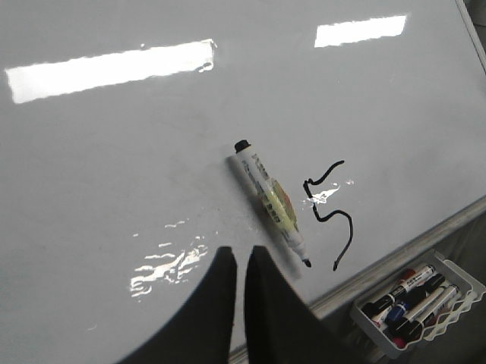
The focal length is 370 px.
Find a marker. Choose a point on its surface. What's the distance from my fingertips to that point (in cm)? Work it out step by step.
Where the fingertips would meet: at (242, 273), depth ≈ 11.6 cm
Marker: at (276, 200), depth ≈ 32.4 cm
Ahead = object depth - fingertip depth = 32.4 - 11.6 = 20.8 cm
Right of the fingertips ≈ 2.9 cm
Down from the fingertips ≈ -0.4 cm
Straight-line distance = sqrt(ahead^2 + right^2 + down^2) = sqrt(20.8^2 + 2.9^2 + (-0.4)^2) = 21.0 cm
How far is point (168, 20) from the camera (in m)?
0.336
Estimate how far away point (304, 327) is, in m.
0.071
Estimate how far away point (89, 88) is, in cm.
28.9
